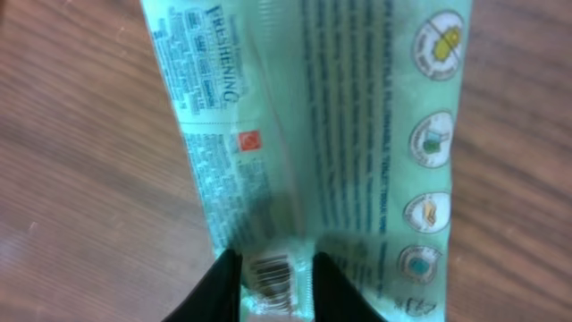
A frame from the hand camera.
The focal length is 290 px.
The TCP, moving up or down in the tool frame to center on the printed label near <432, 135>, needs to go 4.0 centimeters up.
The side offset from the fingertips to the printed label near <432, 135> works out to 4.8 centimeters to the right.
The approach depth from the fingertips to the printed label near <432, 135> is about 1.6 centimeters.
